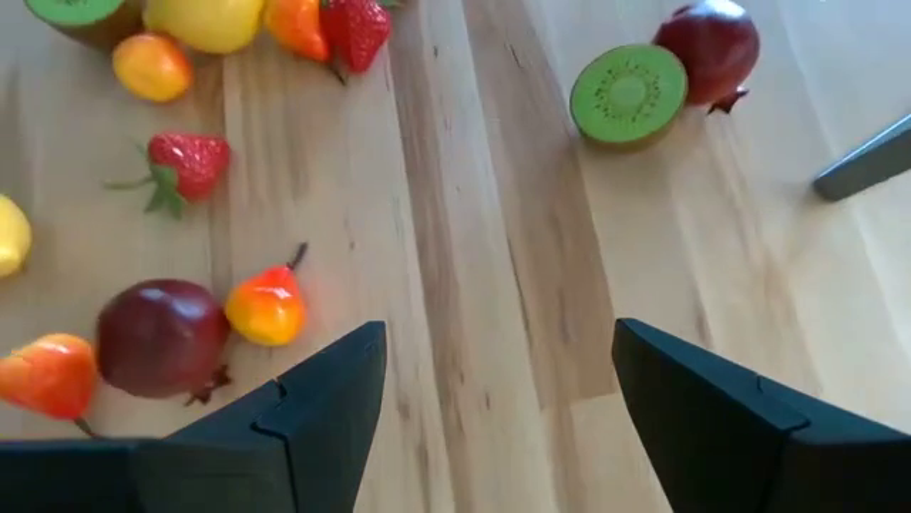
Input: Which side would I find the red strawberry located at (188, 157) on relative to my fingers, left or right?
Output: That's left.
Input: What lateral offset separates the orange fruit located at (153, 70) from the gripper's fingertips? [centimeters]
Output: Best guess: 15.7 centimeters to the left.
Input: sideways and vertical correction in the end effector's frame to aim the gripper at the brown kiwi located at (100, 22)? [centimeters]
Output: It's 17.9 centimeters to the left and 8.2 centimeters up.
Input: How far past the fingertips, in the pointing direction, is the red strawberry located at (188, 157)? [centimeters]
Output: 10.9 centimeters or so.
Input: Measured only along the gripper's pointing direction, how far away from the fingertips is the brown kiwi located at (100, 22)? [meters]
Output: Looks like 0.138 meters.
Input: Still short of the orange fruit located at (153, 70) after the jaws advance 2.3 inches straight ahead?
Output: Yes.
